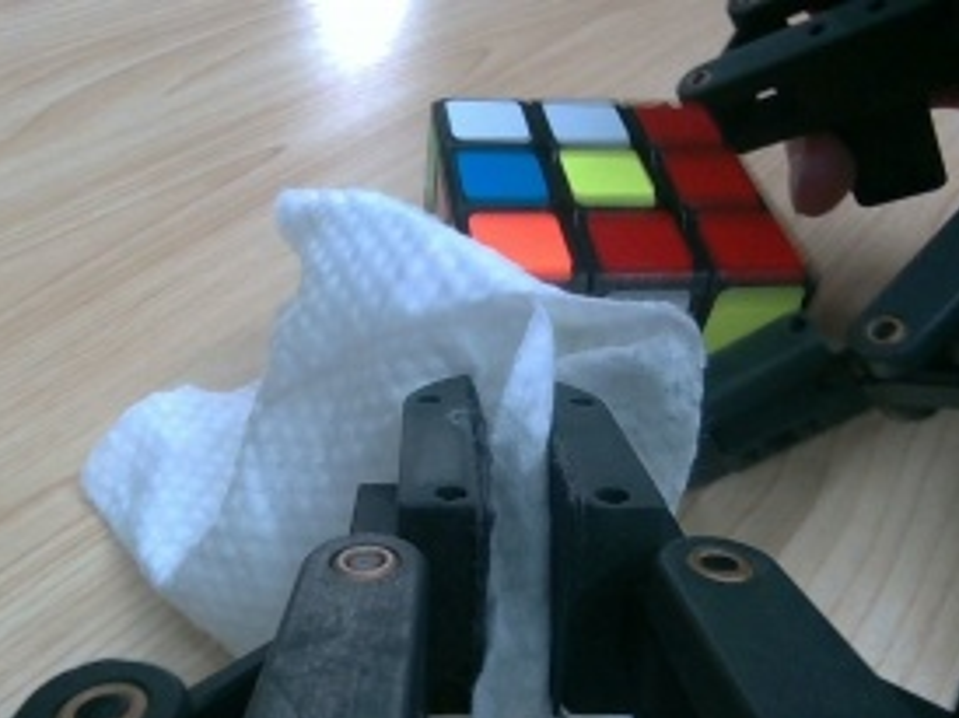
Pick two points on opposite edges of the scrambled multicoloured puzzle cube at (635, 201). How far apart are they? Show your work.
Actual span ≈ 6.8 cm
Edge pixels: (433, 117), (802, 270)
Apparent span = √((802 − 433)² + (270 − 117)²) = 399 px
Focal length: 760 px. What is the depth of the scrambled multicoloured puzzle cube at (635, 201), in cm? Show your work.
Distance from the camera = focal length × actual span / apparent span = 760 × 6.8 / 399 = 13.0 cm
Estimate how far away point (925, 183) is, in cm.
16.5
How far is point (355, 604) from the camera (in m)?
0.064
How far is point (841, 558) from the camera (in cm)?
15.4
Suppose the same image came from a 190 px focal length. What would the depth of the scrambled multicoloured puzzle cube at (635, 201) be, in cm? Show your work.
Distance from the camera = focal length × actual span / apparent span = 190 × 6.8 / 399 = 3.2 cm
